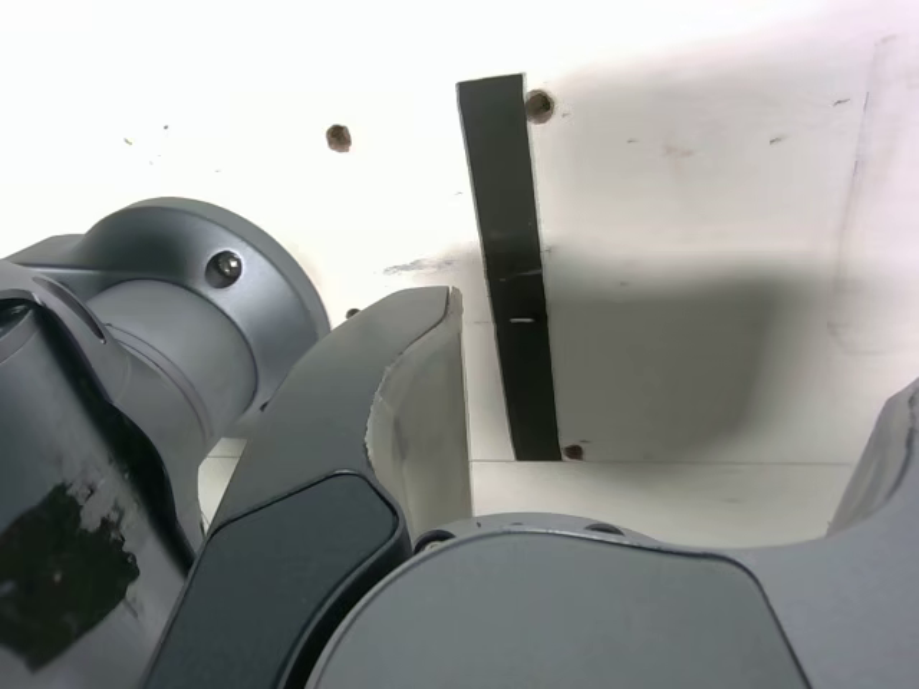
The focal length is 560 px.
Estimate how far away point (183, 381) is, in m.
0.172
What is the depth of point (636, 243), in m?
0.181
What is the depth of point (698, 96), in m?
0.156
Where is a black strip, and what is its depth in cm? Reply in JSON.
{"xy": [510, 272], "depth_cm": 19.5}
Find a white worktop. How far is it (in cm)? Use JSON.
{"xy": [718, 188], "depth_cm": 16.8}
